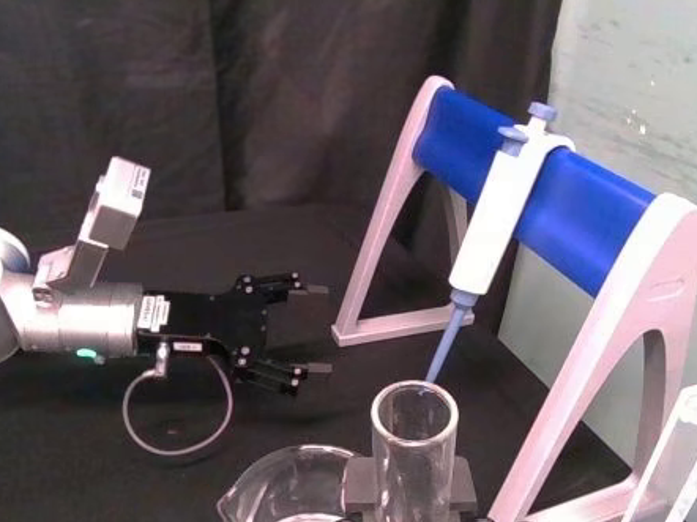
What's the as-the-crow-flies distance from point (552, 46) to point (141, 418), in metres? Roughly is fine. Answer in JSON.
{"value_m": 0.76}
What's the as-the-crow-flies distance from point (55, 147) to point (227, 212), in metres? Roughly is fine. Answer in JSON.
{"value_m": 0.24}
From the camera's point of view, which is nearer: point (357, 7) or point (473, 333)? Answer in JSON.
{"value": "point (473, 333)"}
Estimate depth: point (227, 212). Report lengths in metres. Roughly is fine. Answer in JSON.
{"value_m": 0.92}
